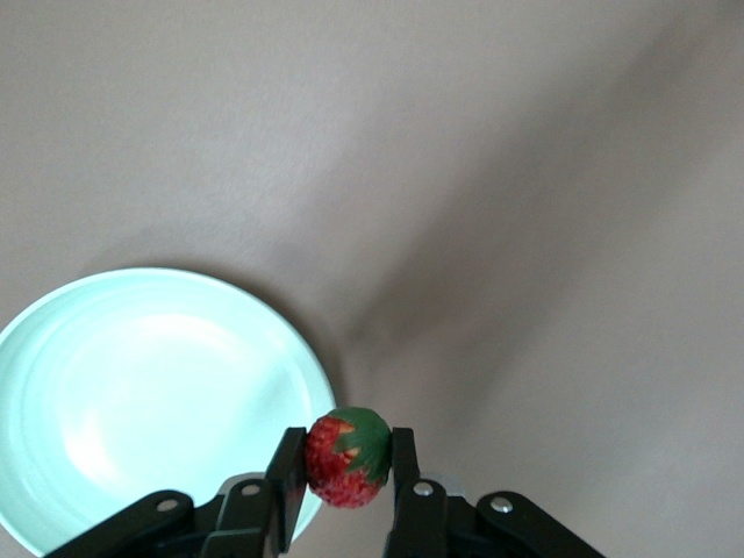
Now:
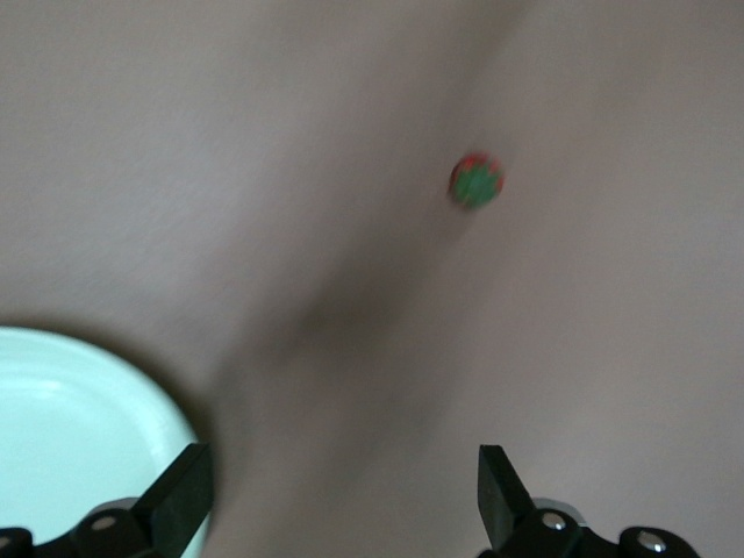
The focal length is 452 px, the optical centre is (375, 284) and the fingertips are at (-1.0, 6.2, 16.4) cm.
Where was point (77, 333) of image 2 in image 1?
[227, 277]
